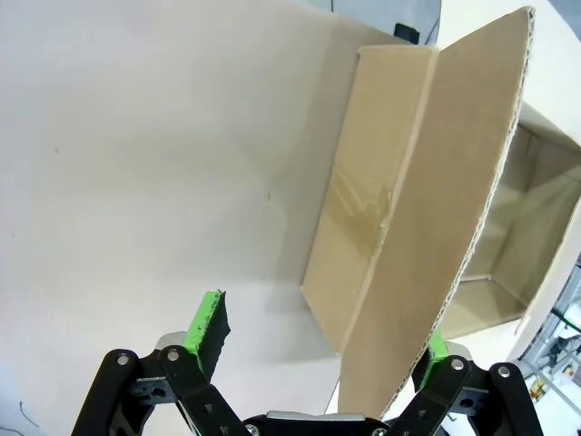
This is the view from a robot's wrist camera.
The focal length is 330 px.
### the depth at the spot at (280, 391) in meters? Roughly is fine.
approx. 0.43 m

### How far is the spot at (43, 189) from me, looking through this camera in meters? Roughly is fine.
approx. 0.23 m

### between the spot at (532, 351) and the spot at (569, 179) which is further from camera
the spot at (532, 351)

